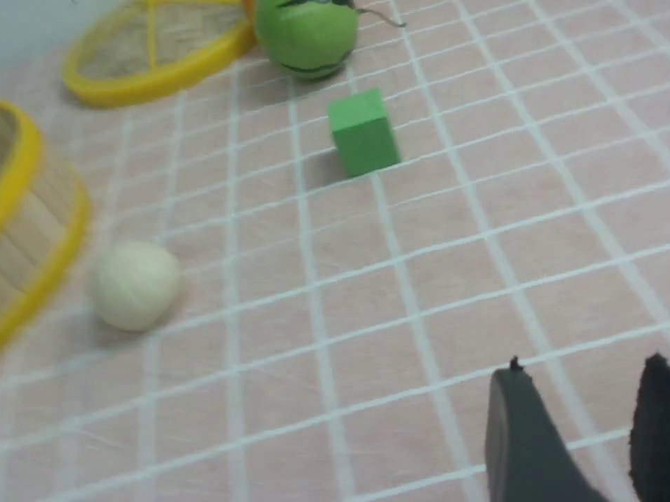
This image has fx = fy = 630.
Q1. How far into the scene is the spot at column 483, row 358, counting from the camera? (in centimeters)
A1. 27cm

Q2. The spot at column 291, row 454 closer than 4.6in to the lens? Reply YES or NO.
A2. NO

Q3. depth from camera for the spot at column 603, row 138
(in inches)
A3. 13in

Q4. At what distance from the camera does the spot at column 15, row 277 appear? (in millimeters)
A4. 393mm

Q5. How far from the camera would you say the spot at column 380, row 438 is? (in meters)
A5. 0.26m

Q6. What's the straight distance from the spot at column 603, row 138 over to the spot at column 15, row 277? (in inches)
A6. 14in

